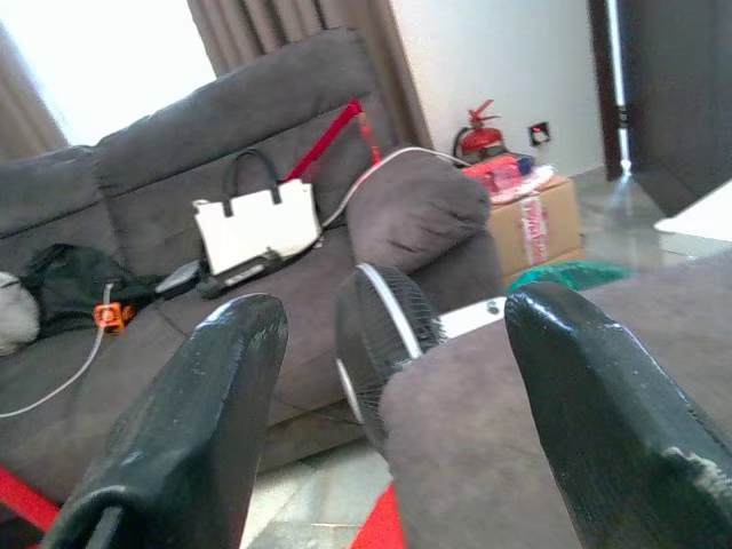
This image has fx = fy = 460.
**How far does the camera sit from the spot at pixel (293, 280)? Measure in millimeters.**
Close to 1001 mm.

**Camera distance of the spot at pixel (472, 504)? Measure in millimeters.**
The camera is 314 mm from the spot at pixel (472, 504).

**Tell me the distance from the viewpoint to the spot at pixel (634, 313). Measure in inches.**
Around 14.9 in.

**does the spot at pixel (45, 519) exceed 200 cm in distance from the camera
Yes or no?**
no

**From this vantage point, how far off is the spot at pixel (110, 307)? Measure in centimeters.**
About 116.7 cm.

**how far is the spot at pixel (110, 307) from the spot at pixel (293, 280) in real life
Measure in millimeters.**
Straight line: 525 mm.

